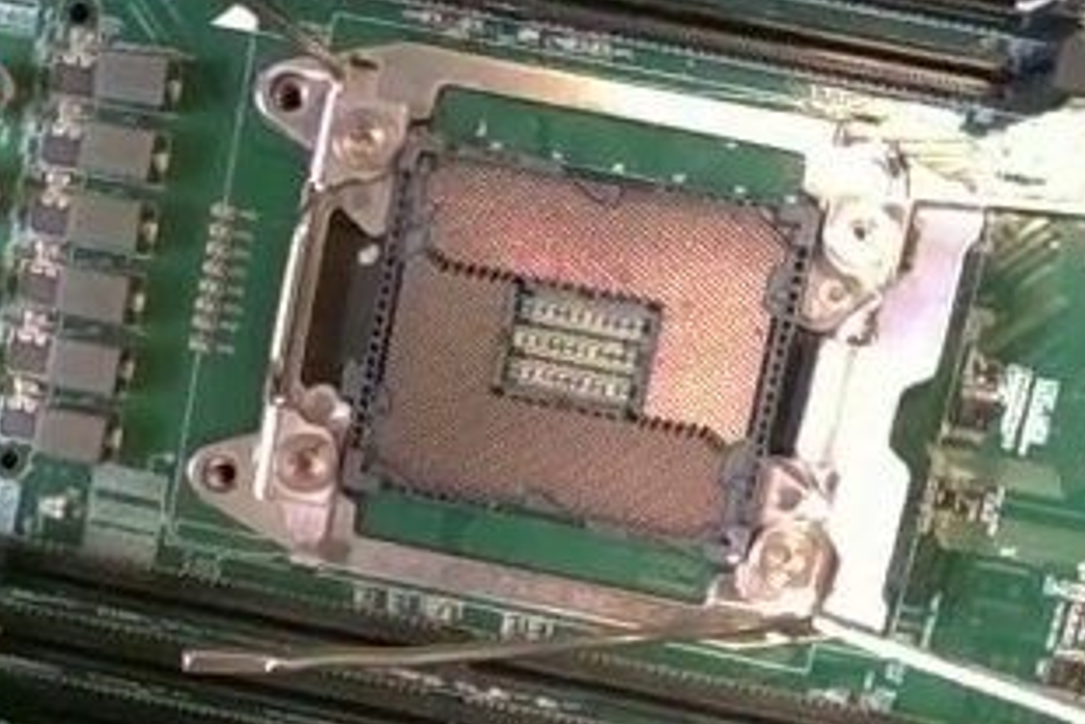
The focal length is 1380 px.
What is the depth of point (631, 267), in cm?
19.7
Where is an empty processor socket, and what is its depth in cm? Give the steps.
Position in the image: (551, 351)
Edges: (312, 308), (800, 385)
Span in the image = sqrt((800 - 312)^2 + (385 - 308)^2) = 494 px
Real span ≈ 7.1 cm
Distance from the camera = focal length * real span / span in the image = 1380 * 7.1 / 494 = 19.8 cm
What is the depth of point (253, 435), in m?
0.205
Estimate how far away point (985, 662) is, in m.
0.201
